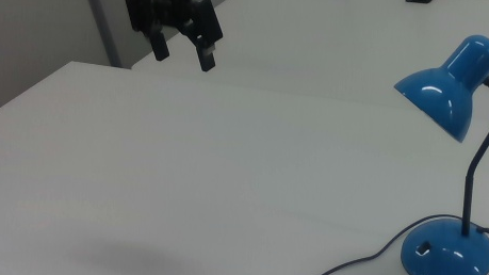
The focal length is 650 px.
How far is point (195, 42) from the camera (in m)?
0.867
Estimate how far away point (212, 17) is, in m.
0.852
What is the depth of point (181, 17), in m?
0.860
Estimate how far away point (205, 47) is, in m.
0.871
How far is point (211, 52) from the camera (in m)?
0.885
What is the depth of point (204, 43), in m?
0.859
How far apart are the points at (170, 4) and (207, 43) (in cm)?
7.0
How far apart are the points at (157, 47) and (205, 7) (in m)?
0.133
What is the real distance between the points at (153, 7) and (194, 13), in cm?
7.0
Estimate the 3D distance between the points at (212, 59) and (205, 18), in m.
0.068
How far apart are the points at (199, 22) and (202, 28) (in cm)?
0.8
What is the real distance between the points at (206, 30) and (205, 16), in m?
0.020
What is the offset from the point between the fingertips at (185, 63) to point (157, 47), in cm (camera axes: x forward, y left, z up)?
0.7, 4.3, 2.4
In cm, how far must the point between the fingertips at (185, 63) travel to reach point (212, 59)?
5.6
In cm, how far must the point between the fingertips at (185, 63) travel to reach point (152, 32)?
6.3
